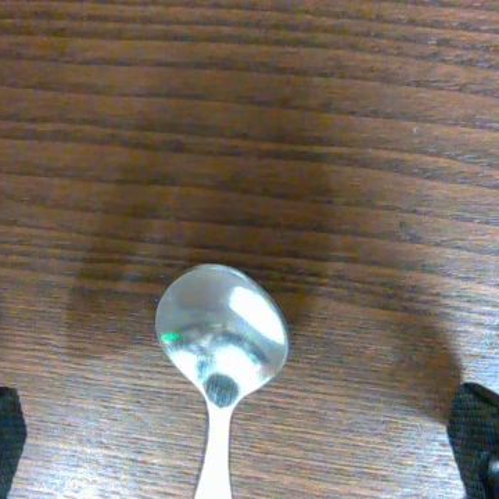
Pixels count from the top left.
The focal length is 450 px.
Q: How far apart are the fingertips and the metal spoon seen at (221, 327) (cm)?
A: 1.8 cm.
